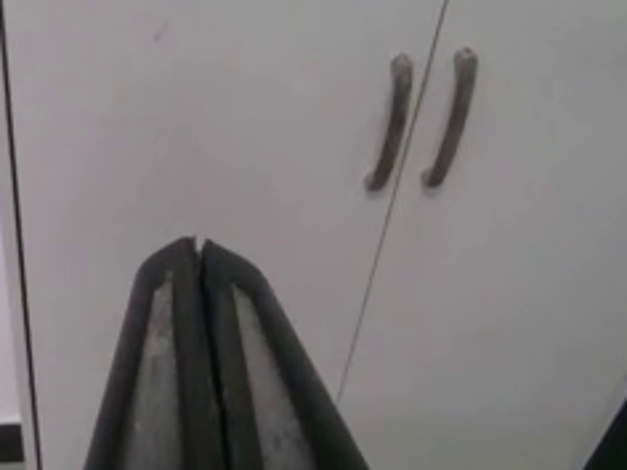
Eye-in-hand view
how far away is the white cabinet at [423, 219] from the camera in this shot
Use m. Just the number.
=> 0.565
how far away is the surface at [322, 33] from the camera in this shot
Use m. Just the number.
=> 0.460
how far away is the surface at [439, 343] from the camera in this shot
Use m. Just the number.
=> 0.650
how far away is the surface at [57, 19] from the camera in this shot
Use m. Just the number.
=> 0.408
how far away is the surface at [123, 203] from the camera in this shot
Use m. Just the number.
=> 0.487
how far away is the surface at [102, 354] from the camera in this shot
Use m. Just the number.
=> 0.557
